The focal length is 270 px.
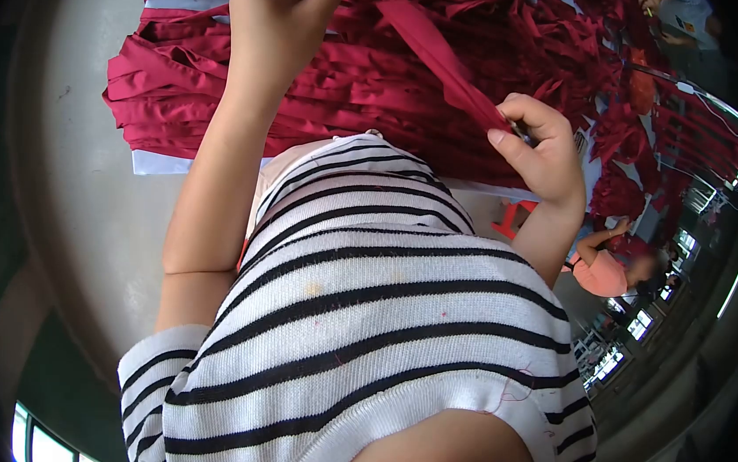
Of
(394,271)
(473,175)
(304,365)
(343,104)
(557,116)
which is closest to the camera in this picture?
(304,365)

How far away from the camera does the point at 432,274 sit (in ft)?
0.460

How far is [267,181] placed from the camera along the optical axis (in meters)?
0.363

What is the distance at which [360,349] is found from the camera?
0.381ft

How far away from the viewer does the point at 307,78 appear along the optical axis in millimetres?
307

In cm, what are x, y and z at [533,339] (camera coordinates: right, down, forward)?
(10.3, 6.8, 13.6)

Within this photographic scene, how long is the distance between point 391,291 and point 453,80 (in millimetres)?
147

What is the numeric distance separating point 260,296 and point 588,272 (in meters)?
1.549

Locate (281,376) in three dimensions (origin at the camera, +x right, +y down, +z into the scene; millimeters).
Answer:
(-39, 66, 104)

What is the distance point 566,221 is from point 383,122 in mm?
282

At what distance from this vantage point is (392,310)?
0.126 meters

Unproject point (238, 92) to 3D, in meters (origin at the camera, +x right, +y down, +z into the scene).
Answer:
(-0.082, -0.088, 0.140)

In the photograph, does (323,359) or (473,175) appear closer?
(323,359)

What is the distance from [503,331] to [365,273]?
88 mm

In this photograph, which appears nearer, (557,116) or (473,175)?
(557,116)

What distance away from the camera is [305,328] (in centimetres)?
11.5

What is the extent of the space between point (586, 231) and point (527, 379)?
5.123 ft

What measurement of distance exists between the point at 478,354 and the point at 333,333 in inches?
3.23

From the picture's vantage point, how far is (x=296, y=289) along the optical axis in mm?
124

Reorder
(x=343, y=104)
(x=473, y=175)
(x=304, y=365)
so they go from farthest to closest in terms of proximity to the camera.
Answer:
(x=473, y=175) > (x=343, y=104) > (x=304, y=365)

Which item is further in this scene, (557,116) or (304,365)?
(557,116)

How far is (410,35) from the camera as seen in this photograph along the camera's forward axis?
0.487 feet

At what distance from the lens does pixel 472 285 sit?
14.0 cm
